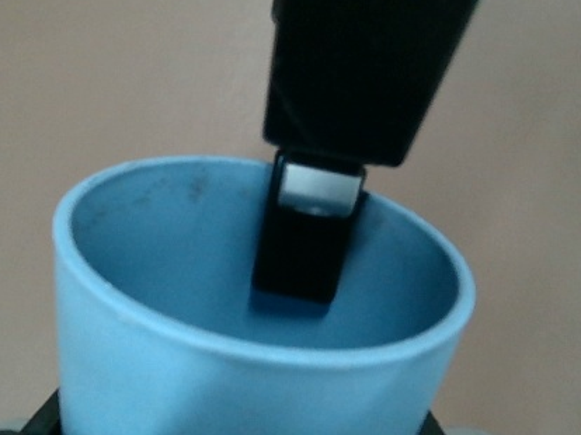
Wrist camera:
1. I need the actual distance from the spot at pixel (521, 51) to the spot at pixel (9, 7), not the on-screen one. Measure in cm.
Somewhere around 56.5 centimeters.
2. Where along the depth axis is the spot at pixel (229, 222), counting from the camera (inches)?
About 6.3 inches from the camera.
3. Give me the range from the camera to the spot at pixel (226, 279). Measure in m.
Its depth is about 0.170 meters.
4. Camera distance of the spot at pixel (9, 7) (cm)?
The depth is 55.9 centimeters.
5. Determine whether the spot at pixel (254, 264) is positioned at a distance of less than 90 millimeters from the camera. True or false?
false
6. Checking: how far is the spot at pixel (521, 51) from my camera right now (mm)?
About 612 millimeters from the camera.
